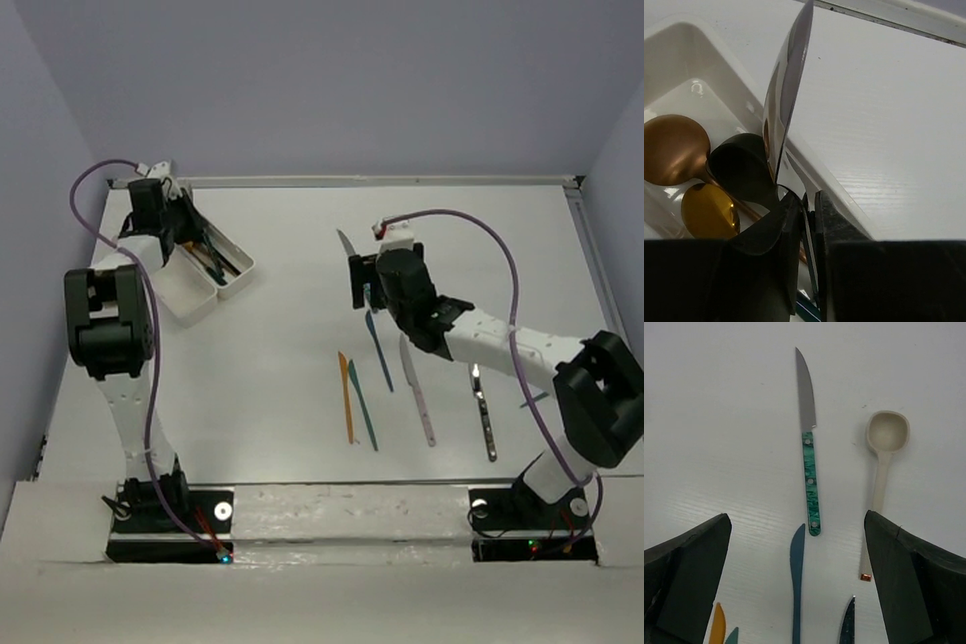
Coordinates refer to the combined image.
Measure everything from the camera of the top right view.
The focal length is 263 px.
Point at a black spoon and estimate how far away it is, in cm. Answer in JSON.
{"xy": [740, 168], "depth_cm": 16.5}
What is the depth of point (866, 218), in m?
0.172
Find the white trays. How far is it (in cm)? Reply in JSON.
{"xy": [684, 37], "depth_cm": 14.4}
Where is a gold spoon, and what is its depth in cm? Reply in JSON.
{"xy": [709, 209], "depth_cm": 17.2}
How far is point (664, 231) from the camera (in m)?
0.155
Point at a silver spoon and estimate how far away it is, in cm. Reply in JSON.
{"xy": [785, 94], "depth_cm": 10.5}
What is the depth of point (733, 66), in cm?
14.5
